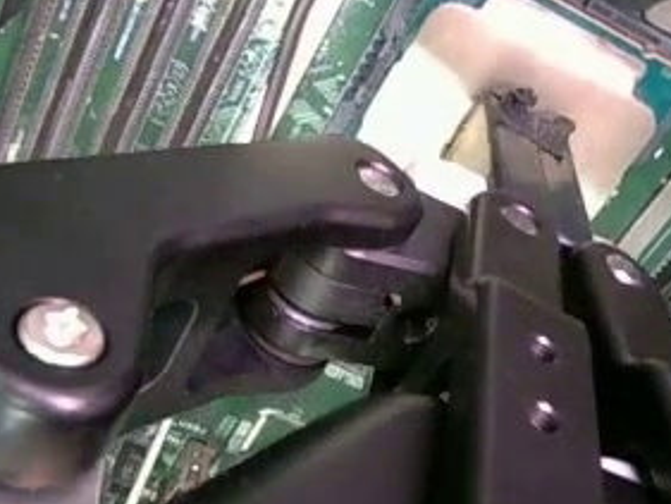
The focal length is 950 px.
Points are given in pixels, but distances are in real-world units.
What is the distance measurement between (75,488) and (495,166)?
80mm

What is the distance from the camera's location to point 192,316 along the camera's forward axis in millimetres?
102

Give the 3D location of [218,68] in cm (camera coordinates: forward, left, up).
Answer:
(15.9, 1.9, 3.1)

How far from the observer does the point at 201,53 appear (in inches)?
6.20

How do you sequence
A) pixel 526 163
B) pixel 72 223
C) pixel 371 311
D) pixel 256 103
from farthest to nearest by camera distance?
pixel 256 103, pixel 526 163, pixel 371 311, pixel 72 223

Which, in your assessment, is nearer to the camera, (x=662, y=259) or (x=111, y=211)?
(x=111, y=211)

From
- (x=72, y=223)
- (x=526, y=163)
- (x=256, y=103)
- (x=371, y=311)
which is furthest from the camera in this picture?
(x=256, y=103)

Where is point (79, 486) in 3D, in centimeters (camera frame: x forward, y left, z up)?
(7.4, 1.9, -1.8)

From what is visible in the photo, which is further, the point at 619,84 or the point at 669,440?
the point at 619,84

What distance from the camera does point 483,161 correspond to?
0.14 m

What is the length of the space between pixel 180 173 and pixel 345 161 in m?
0.02

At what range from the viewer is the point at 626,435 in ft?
0.32

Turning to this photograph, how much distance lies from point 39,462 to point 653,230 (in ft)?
0.42

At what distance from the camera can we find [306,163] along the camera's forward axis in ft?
0.36

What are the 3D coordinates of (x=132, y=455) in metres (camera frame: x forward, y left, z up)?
(0.221, 0.045, -0.046)

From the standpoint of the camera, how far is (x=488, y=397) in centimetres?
8.2

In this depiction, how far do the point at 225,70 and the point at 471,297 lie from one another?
0.08 meters

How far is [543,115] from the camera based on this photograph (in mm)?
149

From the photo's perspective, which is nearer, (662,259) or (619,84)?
(619,84)

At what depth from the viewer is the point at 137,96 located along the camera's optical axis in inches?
6.43

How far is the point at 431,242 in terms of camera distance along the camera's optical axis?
4.66 inches

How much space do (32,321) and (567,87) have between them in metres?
0.10
